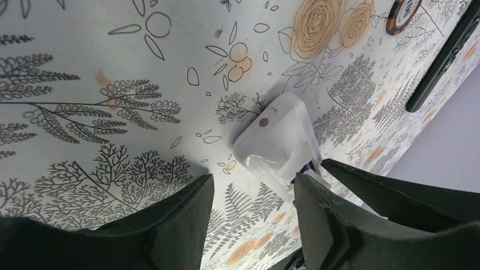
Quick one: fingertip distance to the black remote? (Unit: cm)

My estimate: 33.4 cm.

